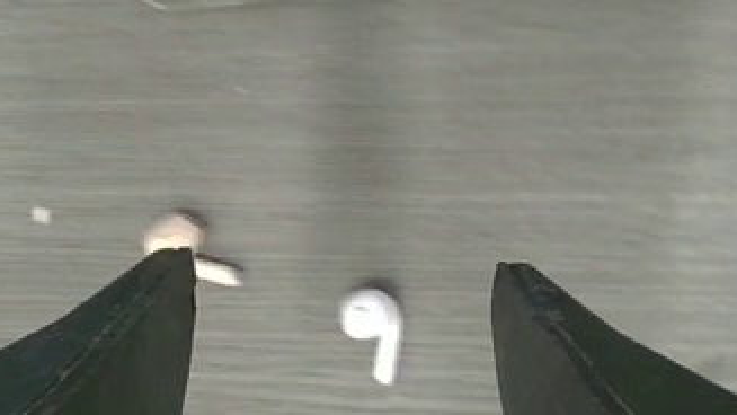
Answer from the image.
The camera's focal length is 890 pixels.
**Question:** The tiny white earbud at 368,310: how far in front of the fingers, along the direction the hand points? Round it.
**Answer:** about 7 centimetres

